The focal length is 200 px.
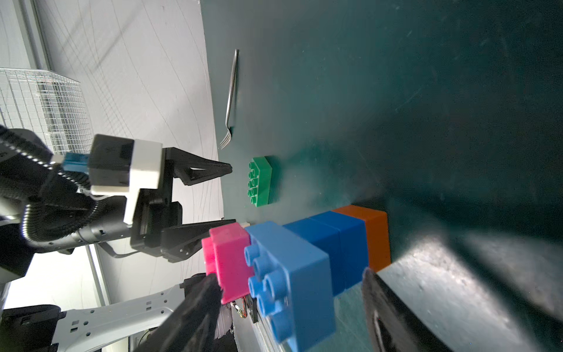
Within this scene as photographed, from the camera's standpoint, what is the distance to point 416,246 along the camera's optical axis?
108 millimetres

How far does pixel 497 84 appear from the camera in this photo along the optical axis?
2.96 inches

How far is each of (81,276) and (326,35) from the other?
3.307 ft

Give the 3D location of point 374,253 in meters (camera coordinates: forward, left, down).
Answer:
(0.116, -0.053, 0.044)

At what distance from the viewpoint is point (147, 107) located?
65.6cm

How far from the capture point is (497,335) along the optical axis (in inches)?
3.24

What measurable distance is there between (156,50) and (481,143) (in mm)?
815

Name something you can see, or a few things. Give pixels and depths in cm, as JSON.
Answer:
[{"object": "part-built spoon", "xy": [344, 243], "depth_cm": 10.7}]

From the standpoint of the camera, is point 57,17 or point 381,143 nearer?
point 381,143

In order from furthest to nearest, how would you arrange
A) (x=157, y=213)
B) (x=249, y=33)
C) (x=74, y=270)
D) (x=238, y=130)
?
(x=74, y=270), (x=238, y=130), (x=249, y=33), (x=157, y=213)

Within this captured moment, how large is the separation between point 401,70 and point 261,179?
203mm

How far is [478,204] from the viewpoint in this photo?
0.084 m

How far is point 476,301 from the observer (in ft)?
0.286

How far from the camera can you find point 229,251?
0.107 m

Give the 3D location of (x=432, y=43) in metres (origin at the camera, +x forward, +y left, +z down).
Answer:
(0.093, -0.069, -0.057)

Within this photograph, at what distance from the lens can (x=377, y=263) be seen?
117mm

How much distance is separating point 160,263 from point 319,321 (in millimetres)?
914

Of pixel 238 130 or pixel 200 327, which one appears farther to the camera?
pixel 238 130
